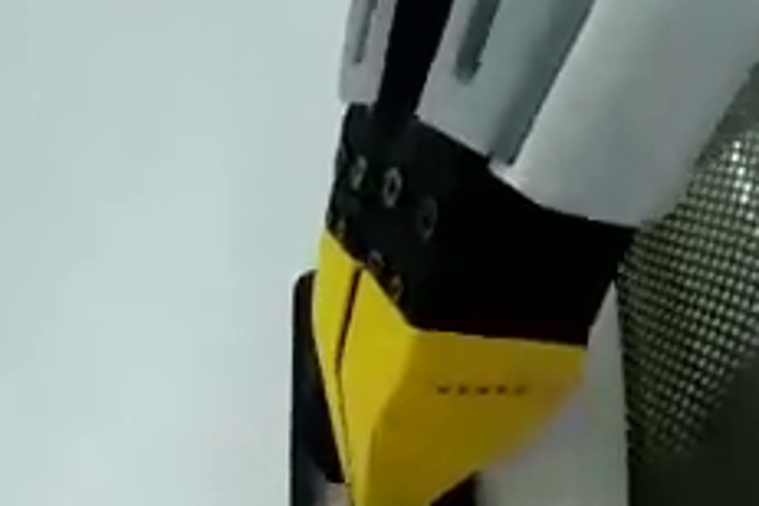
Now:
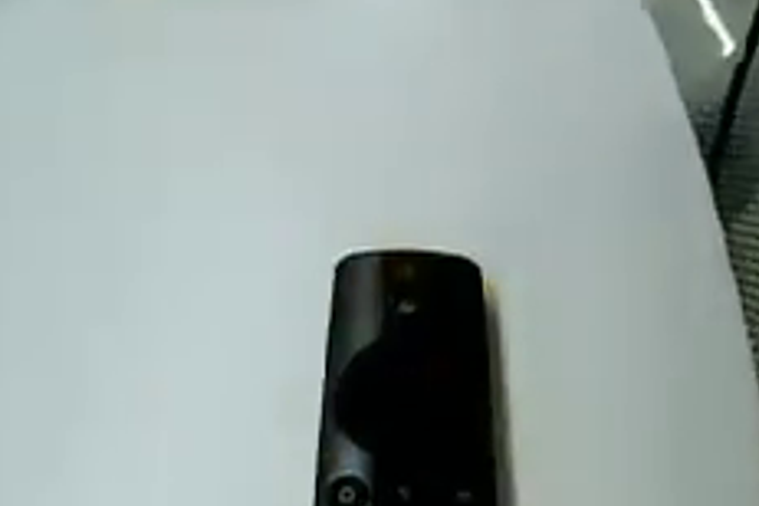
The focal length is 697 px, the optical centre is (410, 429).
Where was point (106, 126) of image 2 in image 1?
[9, 116]
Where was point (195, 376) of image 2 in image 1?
[52, 380]
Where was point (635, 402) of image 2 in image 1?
hidden
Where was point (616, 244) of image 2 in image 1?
hidden
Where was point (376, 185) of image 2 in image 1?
[252, 185]
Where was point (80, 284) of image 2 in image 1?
out of view
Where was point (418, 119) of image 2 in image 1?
[308, 115]
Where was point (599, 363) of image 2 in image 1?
hidden
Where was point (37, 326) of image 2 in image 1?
out of view
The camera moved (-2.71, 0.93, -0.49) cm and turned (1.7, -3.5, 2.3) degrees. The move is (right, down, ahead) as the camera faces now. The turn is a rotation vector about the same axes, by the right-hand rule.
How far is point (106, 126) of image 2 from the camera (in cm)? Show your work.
Match in image 1: (9, 116)
Lens distortion: too large to triangulate
Depth by eye ≈ 23.0 cm
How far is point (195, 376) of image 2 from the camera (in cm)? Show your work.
Match in image 1: (52, 380)
Lens distortion: too large to triangulate
Depth by eye ≈ 17.3 cm
